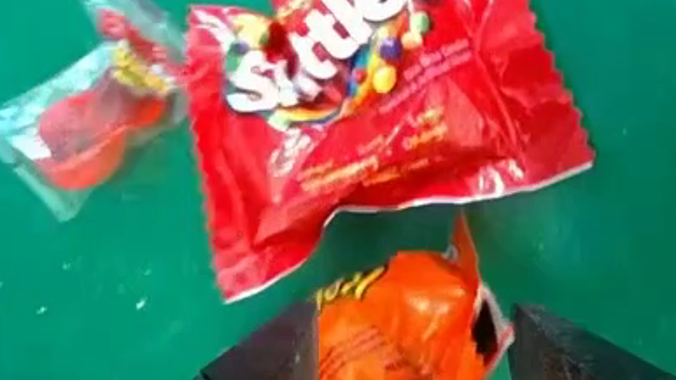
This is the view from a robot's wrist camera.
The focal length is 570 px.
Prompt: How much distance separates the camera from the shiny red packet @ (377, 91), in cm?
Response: Around 11.4 cm.

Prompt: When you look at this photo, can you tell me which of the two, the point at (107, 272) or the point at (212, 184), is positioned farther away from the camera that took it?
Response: The point at (107, 272).

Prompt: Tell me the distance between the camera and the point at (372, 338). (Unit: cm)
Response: Around 11.3 cm.

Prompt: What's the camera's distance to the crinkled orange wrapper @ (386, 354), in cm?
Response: Around 11.4 cm.

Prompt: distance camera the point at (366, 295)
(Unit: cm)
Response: Around 11.1 cm.

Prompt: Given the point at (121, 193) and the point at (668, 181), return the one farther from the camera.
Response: The point at (121, 193).

